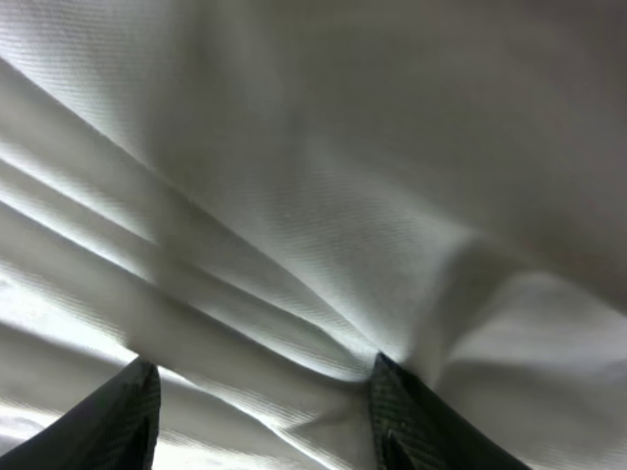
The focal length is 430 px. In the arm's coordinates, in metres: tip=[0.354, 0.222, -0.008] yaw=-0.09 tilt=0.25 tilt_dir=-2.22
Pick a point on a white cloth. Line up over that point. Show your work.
White cloth: pixel (252, 191)
Spot straight below the gripper: (270, 368)
Error right in the image ≈ -0.003 m
Error up in the image ≈ 0.046 m
Image right, in the arm's axes = (cos(yaw), sin(yaw)) = (cos(-0.09), sin(-0.09)) = (0.996, -0.090)
Image up, in the arm's axes = (-sin(yaw), cos(yaw)) = (0.090, 0.996)
Move = error right × image right + error up × image up = -0.003 × (0.996, -0.090) + 0.046 × (0.090, 0.996) = (0.001, 0.046) m
Goal = tip + move = (0.354, 0.222) + (0.001, 0.046) = (0.355, 0.268) m
Distance to move = √(0.001² + 0.046²) = 0.046 m
Lined up before moving (within 0.02 m)? 0.046 ≥ 0.02, so no
